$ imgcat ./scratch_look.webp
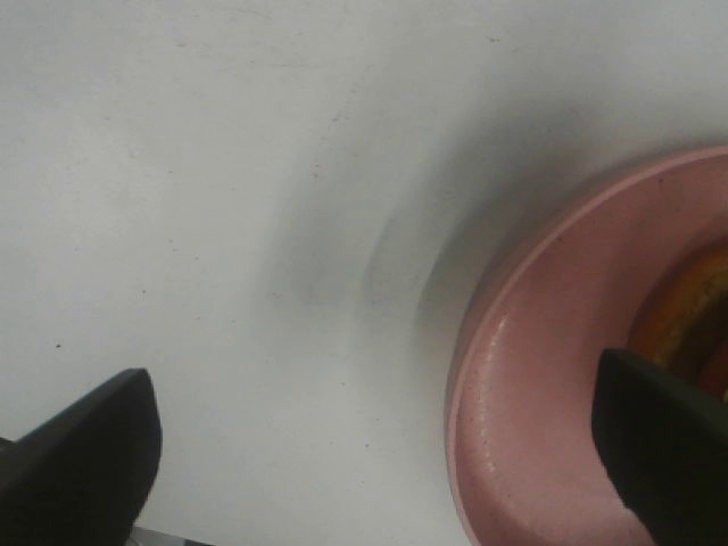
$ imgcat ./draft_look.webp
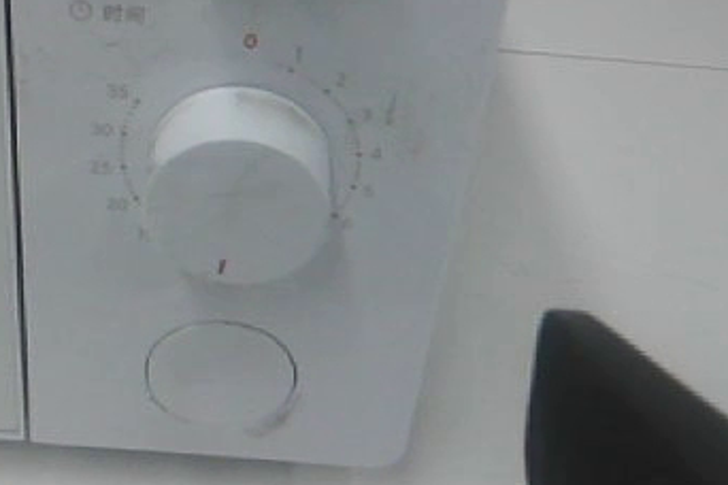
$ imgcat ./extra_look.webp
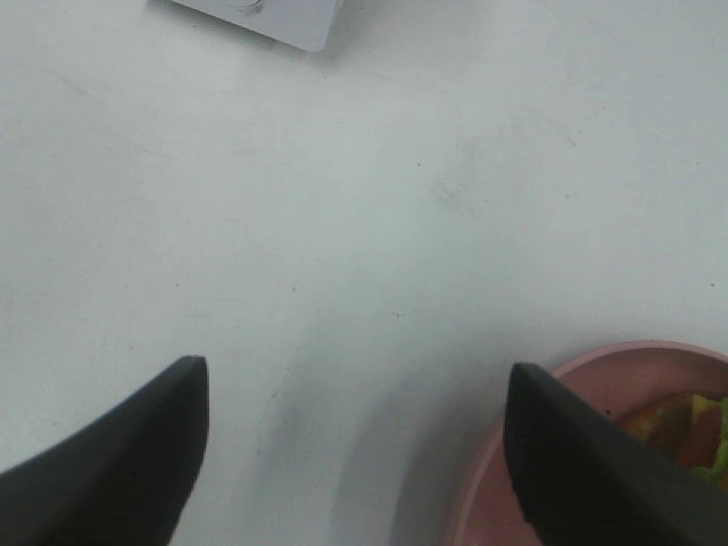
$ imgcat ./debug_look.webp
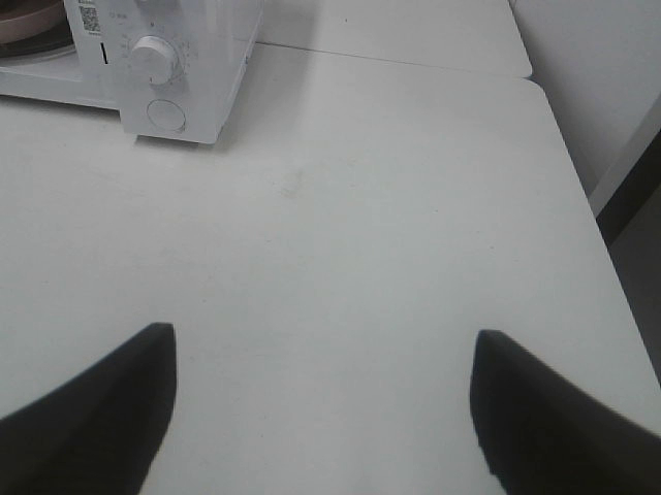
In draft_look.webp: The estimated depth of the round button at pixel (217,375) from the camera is 9.8 in.
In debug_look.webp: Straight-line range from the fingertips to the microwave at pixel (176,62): 15.6 in.
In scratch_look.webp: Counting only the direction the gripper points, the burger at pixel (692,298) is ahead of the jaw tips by 3.5 in.
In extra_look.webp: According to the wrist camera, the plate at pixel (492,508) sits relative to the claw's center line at 3.8 in down.
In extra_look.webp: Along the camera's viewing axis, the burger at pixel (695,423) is 8.3 in out.
